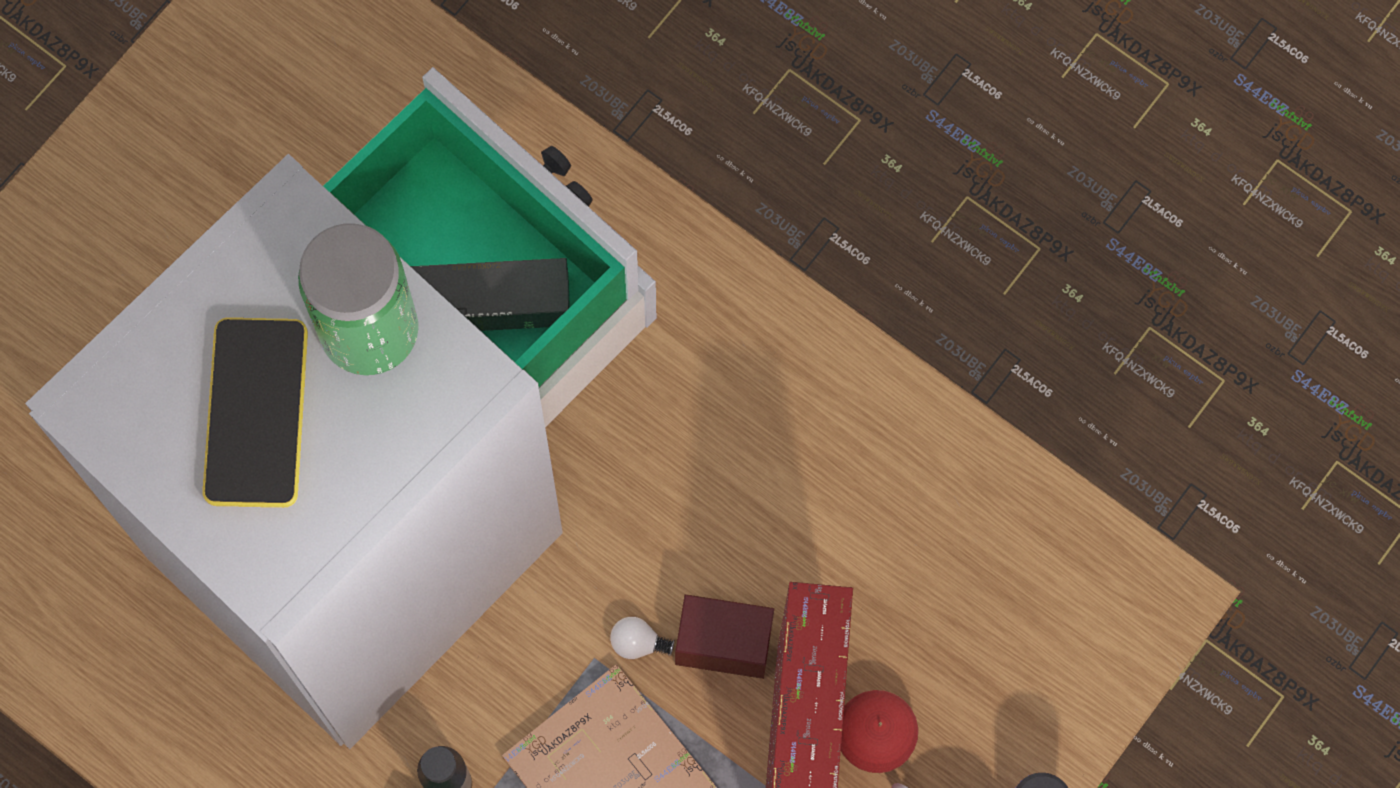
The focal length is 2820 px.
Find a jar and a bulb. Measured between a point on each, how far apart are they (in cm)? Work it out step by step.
Jar: at (358, 299), depth ≈ 202.8 cm
Bulb: at (637, 639), depth ≈ 258.4 cm
Gap in the image plane ≈ 34.9 cm
Depth gap = 258.4 − 202.8 = 55.6 cm
Distance = √(gap in the image plane² + depth gap²) = √(34.9² + 55.6²) = 65.6 cm
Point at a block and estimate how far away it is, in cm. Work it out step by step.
Position in the image: (724, 636)
Opposite edges: (679, 629), (768, 643)
Apparent size = √((768 − 679)² + (643 − 629)²) = 90 px
Physical size ≈ 8.2 cm
Depth = focal length × physical size / apparent size = 2820 × 8.2 / 90 = 256.9 cm
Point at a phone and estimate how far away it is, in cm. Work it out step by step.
Position in the image: (255, 412)
Opposite edges: (249, 506), (261, 318)
Apparent size = √((261 − 249)² + (506 − 318)²) = 188 px
Physical size ≈ 14.9 cm
Depth = focal length × physical size / apparent size = 2820 × 14.9 / 188 = 223.5 cm
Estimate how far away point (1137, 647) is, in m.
2.624
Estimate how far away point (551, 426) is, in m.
2.678
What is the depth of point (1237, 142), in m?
3.538
